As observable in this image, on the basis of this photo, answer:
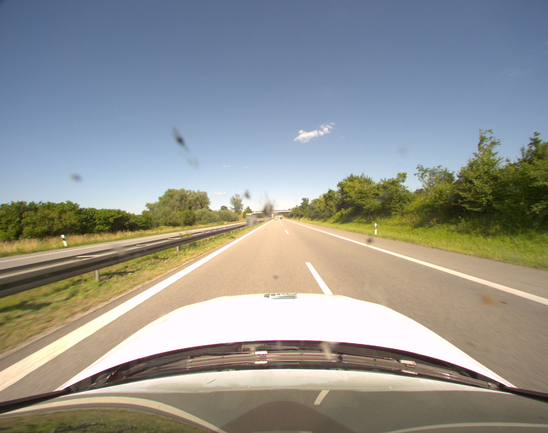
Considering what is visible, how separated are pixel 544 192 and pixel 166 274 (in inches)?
619

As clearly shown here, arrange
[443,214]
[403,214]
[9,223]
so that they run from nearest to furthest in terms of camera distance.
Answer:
[443,214] < [403,214] < [9,223]

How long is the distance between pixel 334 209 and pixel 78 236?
40.7 meters

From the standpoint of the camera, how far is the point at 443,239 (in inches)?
465

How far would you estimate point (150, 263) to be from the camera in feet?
21.7

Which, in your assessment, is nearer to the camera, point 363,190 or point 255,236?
point 255,236

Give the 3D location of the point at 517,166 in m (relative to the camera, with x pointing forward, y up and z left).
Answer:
(11.02, 2.61, -12.85)

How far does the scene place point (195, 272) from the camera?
18.6 ft

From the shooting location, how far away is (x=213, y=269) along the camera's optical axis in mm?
6078

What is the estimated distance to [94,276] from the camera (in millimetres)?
5509

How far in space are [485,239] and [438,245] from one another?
292cm

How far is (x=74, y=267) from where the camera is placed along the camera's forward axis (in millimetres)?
4123

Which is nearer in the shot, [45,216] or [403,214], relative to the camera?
[403,214]

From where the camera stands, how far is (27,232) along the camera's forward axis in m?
20.7

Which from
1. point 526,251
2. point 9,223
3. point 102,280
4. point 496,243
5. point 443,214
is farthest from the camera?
point 9,223

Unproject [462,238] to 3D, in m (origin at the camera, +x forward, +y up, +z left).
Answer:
(11.36, -1.27, -10.22)

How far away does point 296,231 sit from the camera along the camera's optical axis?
21729 millimetres

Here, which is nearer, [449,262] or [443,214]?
[449,262]

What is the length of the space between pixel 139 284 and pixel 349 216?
31.2m

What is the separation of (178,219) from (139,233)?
973 inches

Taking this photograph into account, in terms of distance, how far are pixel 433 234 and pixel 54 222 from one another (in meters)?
36.6

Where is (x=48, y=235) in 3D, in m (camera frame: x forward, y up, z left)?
(23.23, -2.23, 25.92)

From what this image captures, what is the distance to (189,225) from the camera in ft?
199
